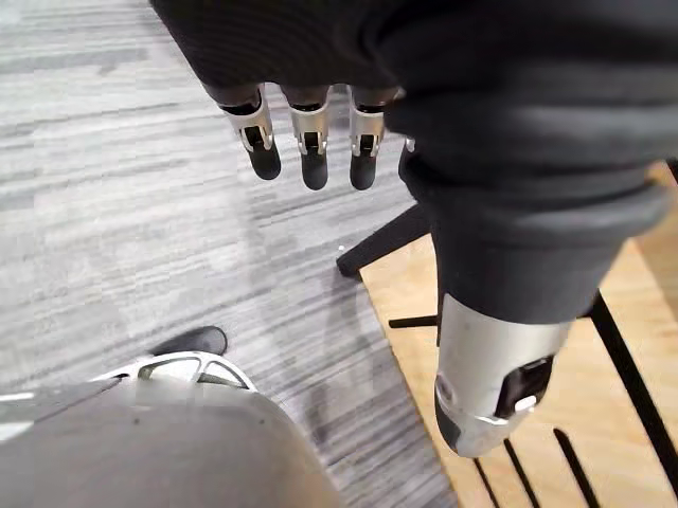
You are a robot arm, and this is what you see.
From where the camera sits, does pixel column 455, row 391 lie nearer than pixel column 135, row 247?
a: No
b: Yes
=> b: Yes
Estimate the distance between the camera and pixel column 2, row 298.
a: 25.0 centimeters
b: 50.3 centimeters
=> b: 50.3 centimeters
how far pixel column 335, row 396 from pixel column 393, row 489
a: 21.8 centimeters
b: 10.1 centimeters
=> a: 21.8 centimeters
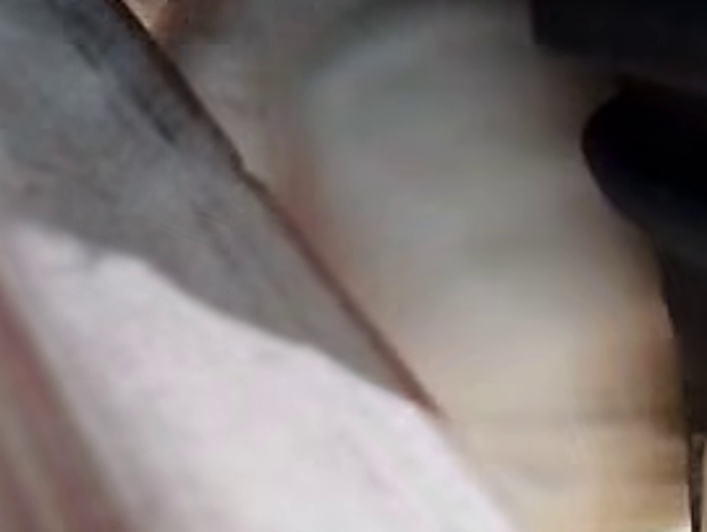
Estimate the distance between the camera and pixel column 409, row 483.
a: 3.3 centimeters
b: 6.0 centimeters
c: 1.8 centimeters
d: 1.0 centimeters
=> b: 6.0 centimeters
how far pixel column 268, row 467 from pixel column 234, row 268
a: 1.9 centimeters
b: 3.1 centimeters
=> a: 1.9 centimeters
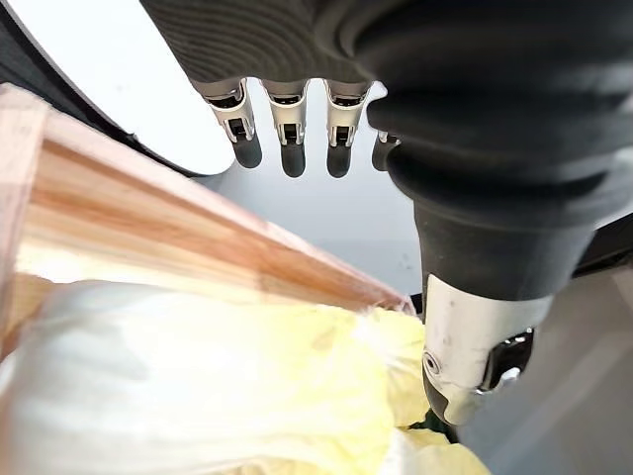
Estimate the distance between the camera and pixel column 18, row 341.
a: 21.1 centimeters
b: 12.2 centimeters
c: 7.0 centimeters
d: 36.7 centimeters
=> b: 12.2 centimeters
how far pixel column 500, row 359 from pixel column 293, row 161
a: 14.6 centimeters
b: 23.0 centimeters
=> a: 14.6 centimeters
